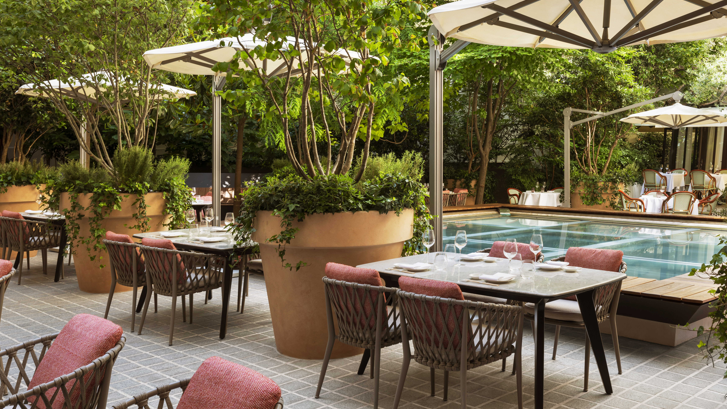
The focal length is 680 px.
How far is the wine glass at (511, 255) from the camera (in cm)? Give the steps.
Opposite edges: (508, 238), (515, 273)
Physical span ≈ 22.8 cm
Apparent span = √((515 − 508)² + (273 − 238)²) = 36 px
Distance = focal length × physical span ÷ apparent span = 680 × 22.8 ÷ 36 = 430.7 cm
